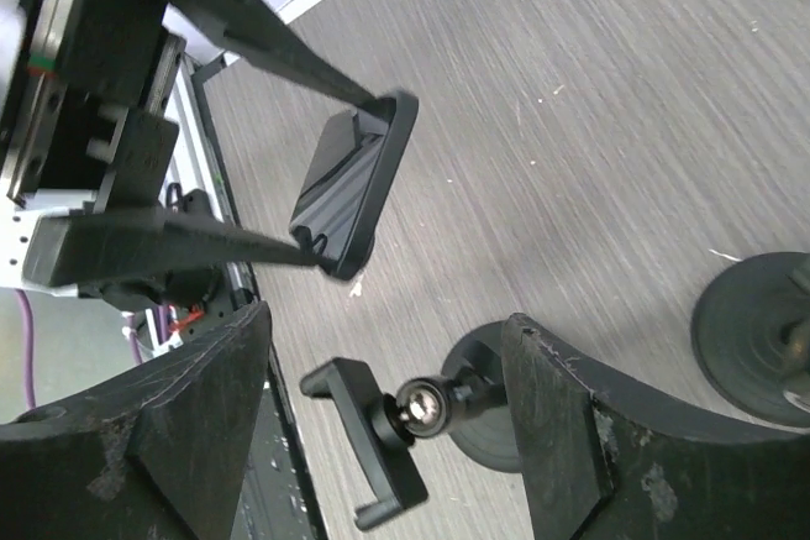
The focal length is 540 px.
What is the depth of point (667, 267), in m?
0.39
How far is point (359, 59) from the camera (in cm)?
54.5
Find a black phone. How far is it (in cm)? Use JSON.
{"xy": [363, 137], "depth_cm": 19.7}
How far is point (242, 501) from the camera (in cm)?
48.8
